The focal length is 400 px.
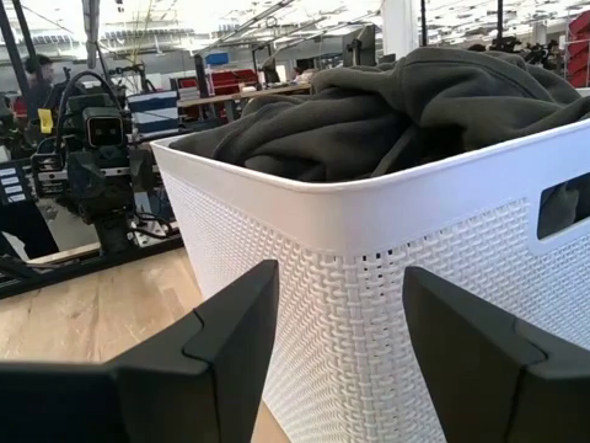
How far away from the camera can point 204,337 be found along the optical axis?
65 mm

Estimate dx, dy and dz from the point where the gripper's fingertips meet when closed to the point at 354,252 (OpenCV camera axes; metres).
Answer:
(0.008, -0.008, 0.026)

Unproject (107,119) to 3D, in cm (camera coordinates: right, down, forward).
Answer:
(-25.8, -13.9, 54.8)

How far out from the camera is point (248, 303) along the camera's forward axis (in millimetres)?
79

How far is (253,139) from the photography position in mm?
280

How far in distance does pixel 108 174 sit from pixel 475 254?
533mm

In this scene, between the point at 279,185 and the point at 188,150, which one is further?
the point at 188,150

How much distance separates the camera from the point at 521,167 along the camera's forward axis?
14.0cm

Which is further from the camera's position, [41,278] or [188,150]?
[41,278]

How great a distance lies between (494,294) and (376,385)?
59mm

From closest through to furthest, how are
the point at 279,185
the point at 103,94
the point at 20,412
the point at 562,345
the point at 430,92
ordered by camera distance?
the point at 20,412 → the point at 562,345 → the point at 279,185 → the point at 430,92 → the point at 103,94

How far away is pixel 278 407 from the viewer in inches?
11.08

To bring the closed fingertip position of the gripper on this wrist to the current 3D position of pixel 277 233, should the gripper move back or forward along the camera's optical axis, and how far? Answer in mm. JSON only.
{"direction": "forward", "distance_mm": 52}

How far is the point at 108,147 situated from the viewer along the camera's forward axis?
1.819ft

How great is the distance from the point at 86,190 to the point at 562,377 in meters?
0.592

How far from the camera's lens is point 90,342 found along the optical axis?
1.567 ft

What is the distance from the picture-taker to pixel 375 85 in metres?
0.270

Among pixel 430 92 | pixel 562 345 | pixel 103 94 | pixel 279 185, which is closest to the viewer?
pixel 562 345

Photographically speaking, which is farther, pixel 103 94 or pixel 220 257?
pixel 103 94

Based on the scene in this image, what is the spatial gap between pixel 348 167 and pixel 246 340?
0.201 meters

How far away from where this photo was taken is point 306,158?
26.8 cm

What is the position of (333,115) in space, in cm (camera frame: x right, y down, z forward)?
(2.7, -7.5, 27.8)

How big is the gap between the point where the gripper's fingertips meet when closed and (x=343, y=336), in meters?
0.046

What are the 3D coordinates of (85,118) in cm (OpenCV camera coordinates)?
(-28.3, -13.8, 53.8)

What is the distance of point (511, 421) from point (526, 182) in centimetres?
10.9

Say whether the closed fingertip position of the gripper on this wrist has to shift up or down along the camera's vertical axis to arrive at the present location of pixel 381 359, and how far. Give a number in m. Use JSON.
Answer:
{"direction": "down", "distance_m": 0.033}

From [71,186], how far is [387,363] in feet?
1.706
